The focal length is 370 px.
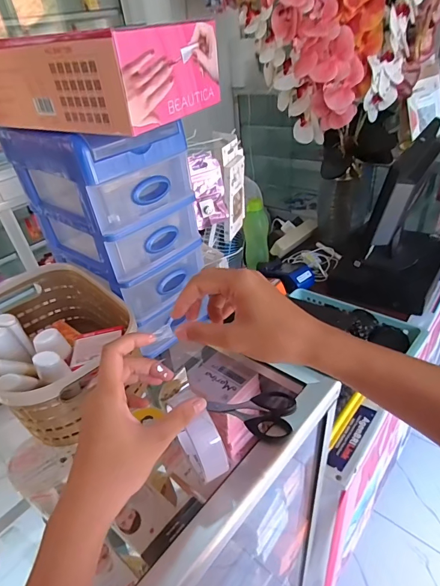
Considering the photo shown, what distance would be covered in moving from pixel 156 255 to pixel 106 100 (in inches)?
6.77

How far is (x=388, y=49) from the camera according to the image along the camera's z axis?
2.768ft

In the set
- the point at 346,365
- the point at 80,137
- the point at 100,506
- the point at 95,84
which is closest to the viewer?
the point at 100,506

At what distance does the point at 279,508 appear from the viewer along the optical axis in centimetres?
44.1

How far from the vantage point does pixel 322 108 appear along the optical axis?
919 millimetres

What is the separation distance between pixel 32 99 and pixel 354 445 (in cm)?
64.2

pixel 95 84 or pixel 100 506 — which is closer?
pixel 100 506

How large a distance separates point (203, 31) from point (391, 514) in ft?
4.669

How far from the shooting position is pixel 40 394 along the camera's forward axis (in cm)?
34.7

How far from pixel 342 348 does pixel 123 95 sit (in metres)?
0.253

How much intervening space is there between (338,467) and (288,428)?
10.98 inches

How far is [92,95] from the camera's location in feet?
1.012

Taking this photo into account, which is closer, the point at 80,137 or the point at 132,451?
the point at 132,451

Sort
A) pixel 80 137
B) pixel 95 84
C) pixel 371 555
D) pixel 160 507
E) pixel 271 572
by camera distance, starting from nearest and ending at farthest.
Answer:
pixel 95 84 < pixel 80 137 < pixel 160 507 < pixel 271 572 < pixel 371 555

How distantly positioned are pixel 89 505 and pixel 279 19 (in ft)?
3.152

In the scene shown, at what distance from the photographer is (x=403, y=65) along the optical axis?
2.922 ft

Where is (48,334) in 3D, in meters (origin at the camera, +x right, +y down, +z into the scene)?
(-0.187, 0.047, 0.400)

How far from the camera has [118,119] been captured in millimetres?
306

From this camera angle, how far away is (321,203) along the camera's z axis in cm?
110.2

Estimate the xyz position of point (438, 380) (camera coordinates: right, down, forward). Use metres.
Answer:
(0.159, 0.065, 0.260)

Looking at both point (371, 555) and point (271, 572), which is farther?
point (371, 555)

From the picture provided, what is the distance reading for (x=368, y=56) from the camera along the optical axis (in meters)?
0.838

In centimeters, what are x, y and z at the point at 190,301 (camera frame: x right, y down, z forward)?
(-2.5, 0.9, 31.7)
